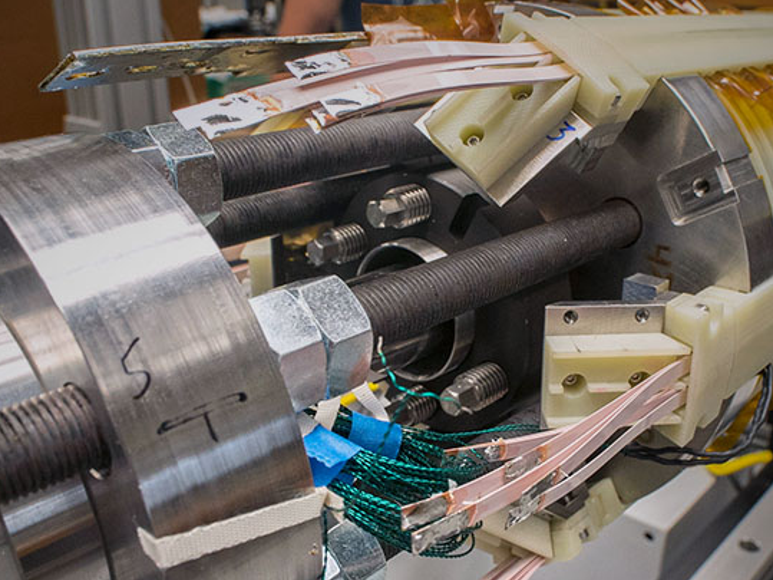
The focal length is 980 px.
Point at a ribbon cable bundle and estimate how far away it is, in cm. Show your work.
Location: (373, 81)
Edge pixels: (174, 115), (548, 53)
Span in pixels = √((548 − 174)² + (115 − 53)²) = 379 px
True span ≈ 14.1 cm
Distance = focal length × true span / span in pixels = 980 × 14.1 / 379 = 36.5 cm
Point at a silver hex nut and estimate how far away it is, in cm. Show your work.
Location: (294, 345)
Edge pixels: (271, 290), (316, 401)
Span in pixels = √((316 − 271)² + (401 − 290)²) = 120 px
True span ≈ 3.8 cm
Distance = focal length × true span / span in pixels = 980 × 3.8 / 120 = 31.0 cm
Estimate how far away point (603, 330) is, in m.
0.42
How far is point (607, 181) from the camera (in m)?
0.47
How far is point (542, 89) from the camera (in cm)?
41.0
